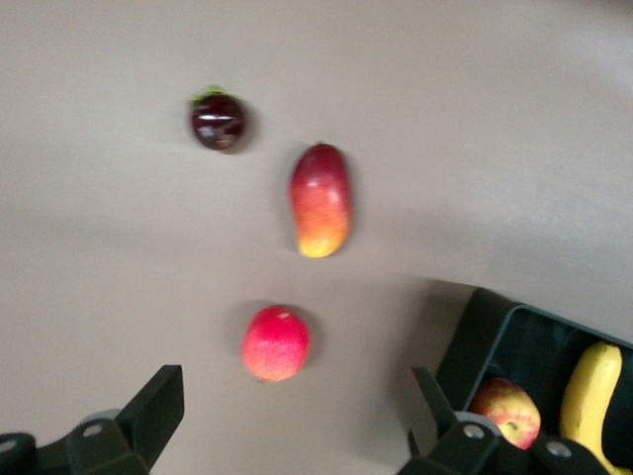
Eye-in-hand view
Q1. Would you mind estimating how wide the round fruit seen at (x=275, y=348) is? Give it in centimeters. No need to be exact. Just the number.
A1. 7

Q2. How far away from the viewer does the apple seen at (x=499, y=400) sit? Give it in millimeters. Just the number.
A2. 418

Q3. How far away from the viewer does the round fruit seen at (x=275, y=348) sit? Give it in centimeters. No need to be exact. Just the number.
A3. 40

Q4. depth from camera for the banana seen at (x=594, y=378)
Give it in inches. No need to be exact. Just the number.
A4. 17

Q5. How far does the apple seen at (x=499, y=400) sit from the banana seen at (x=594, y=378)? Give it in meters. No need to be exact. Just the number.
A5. 0.12

